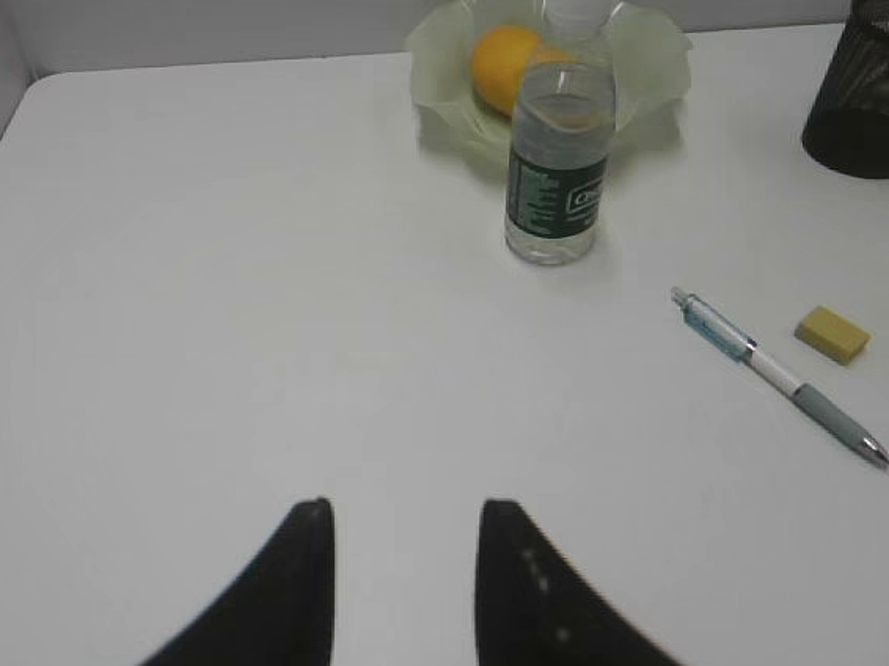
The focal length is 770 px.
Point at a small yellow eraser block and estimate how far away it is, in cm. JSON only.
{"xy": [833, 335], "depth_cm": 44.0}
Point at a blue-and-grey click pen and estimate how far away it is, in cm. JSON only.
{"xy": [781, 377], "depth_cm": 42.5}
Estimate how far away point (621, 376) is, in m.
0.441
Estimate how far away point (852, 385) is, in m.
0.429
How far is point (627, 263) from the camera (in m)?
0.501
